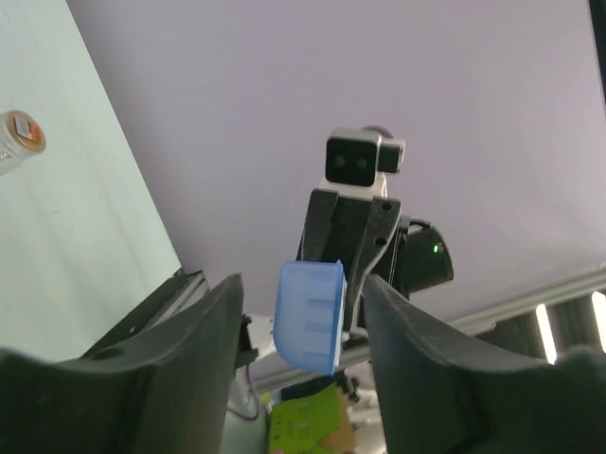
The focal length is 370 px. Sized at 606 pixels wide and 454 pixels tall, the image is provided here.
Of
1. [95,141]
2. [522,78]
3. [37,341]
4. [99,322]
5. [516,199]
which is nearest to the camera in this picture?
[37,341]

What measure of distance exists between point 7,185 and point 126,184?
252 millimetres

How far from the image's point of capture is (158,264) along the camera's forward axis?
0.67 metres

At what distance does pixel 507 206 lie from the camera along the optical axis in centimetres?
78.3

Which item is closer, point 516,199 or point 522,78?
point 522,78

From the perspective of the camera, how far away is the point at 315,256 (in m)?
0.25

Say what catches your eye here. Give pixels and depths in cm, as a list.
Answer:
- blue cap (311,318): 12.9 cm
- round jar (20,140): 31.1 cm

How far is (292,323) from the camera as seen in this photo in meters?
0.13

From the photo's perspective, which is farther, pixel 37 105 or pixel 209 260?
pixel 209 260

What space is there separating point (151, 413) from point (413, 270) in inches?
11.90

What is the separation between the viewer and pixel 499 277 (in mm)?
819

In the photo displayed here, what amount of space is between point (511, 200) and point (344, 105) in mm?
407

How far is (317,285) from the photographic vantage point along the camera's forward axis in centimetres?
13.1

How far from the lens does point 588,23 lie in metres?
0.70

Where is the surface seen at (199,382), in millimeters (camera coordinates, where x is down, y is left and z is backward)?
(38, 27, -91)

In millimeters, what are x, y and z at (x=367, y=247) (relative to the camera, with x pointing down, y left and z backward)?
(11, -40, -241)

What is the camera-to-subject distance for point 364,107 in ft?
2.46

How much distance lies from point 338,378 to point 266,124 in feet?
2.46
